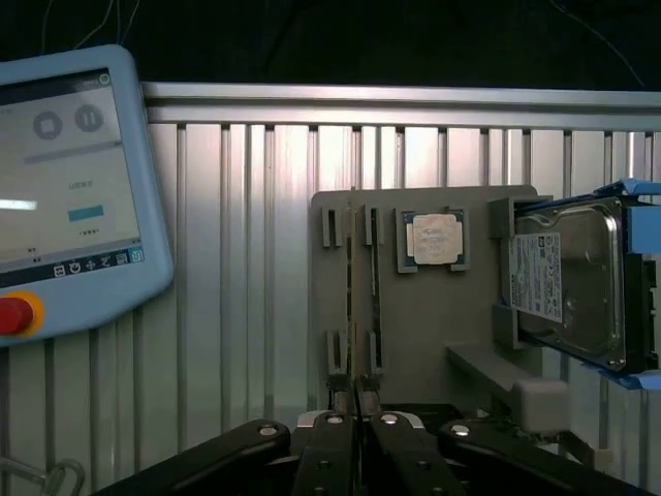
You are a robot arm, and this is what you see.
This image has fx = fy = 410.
(1) I'd like to know the distance between pixel (247, 300) and pixel (33, 197). Give it in metres.
Solution: 0.196
(2) How far away from the viewer does pixel (586, 407) sit, in metres?
Solution: 0.383
(3) Which is further off, pixel (430, 35) or pixel (498, 155)?
Solution: pixel (430, 35)
(4) Estimate how far from the lens pixel (171, 213) is. Give it in metres.
Solution: 0.366
(5) Give me the range from the camera to pixel (304, 145). Give it in metres.
Solution: 0.371
